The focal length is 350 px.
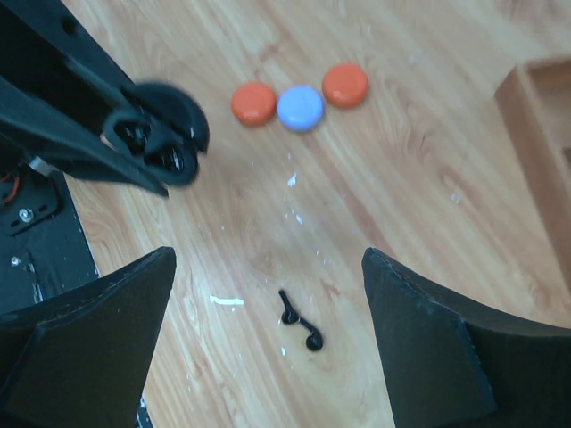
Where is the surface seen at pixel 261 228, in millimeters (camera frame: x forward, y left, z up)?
(352, 21, -17)

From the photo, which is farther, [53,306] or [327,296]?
[327,296]

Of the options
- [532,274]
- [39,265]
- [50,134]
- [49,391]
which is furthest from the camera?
[39,265]

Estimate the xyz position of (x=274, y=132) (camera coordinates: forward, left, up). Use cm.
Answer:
(38.1, 0.9, 8.7)

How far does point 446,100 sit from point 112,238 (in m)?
0.385

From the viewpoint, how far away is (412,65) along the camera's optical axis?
38.1 centimetres

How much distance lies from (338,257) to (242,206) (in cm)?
11.1

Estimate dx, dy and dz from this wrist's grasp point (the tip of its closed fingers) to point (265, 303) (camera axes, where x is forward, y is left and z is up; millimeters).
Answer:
(182, 10, -68)

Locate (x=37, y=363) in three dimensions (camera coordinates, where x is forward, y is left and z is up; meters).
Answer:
(0.067, 0.048, -0.030)

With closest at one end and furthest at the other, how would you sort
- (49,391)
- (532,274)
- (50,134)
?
(49,391) < (50,134) < (532,274)

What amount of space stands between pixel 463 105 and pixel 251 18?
10.75 inches

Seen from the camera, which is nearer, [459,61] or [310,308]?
[310,308]

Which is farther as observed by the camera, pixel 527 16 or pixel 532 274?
pixel 527 16

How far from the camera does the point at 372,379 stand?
0.985 ft

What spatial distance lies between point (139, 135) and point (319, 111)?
236mm

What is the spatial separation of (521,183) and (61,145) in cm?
37.6

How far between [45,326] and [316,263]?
279mm

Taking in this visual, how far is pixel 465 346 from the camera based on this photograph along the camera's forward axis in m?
0.068

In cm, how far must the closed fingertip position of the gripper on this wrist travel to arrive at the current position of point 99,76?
12.0

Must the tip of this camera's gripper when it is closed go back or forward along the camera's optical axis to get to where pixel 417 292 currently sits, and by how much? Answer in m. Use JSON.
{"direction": "back", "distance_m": 0.053}

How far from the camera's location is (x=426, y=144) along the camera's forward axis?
35.4 centimetres

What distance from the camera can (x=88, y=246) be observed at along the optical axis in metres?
0.375

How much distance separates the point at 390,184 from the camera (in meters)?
0.347

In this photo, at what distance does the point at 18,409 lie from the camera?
66 millimetres

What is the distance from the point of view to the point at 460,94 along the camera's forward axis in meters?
0.364

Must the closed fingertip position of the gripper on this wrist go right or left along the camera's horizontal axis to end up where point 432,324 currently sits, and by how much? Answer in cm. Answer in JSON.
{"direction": "right", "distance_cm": 4.2}

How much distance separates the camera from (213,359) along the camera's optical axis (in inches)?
12.70
